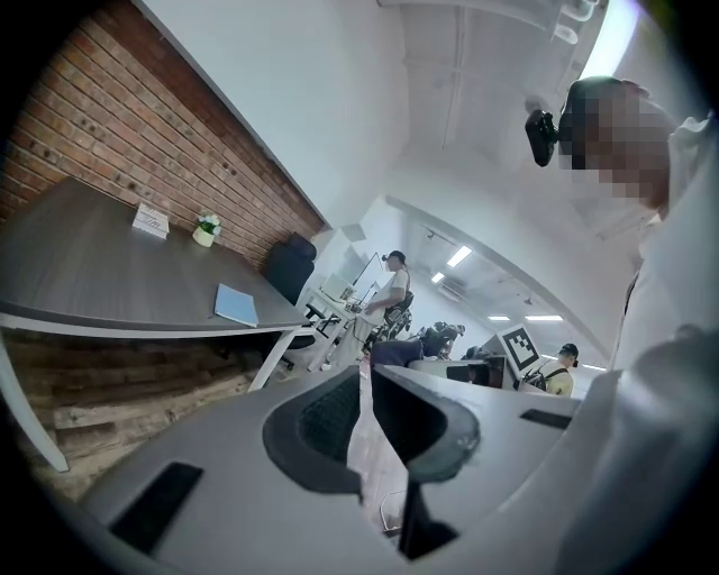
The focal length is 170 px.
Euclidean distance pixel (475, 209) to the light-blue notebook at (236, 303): 2.13 m
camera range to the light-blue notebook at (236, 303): 0.53 m
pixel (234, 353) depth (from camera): 1.16 m
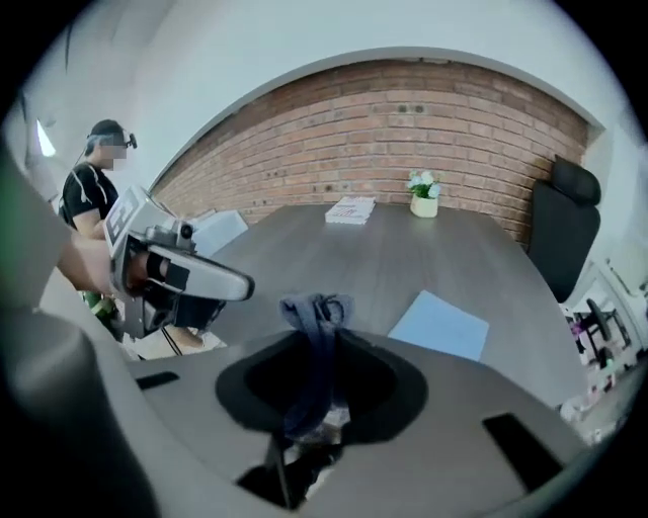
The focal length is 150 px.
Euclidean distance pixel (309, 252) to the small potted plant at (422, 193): 0.50 m
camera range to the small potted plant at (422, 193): 0.52 m
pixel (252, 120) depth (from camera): 0.69 m
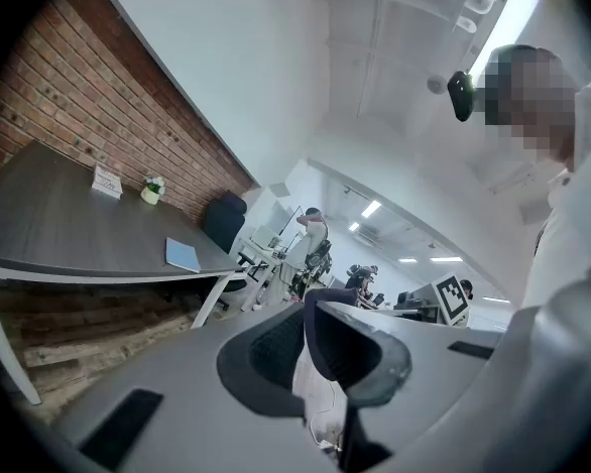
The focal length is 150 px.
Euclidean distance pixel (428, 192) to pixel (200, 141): 2.51 m
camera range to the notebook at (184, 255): 0.61 m
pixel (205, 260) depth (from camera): 0.73 m
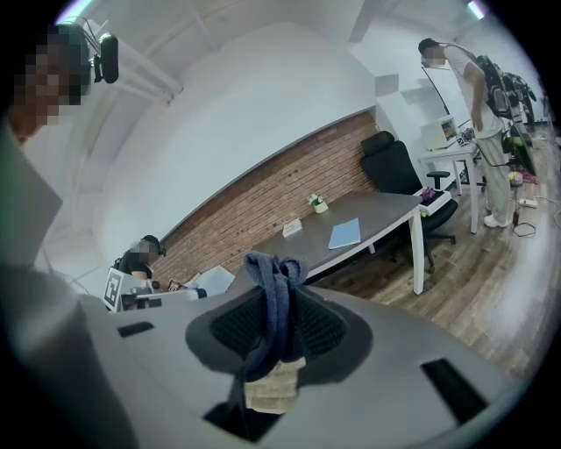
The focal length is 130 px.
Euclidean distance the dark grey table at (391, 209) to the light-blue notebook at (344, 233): 0.28 m
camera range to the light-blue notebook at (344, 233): 0.61 m
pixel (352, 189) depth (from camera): 1.22 m
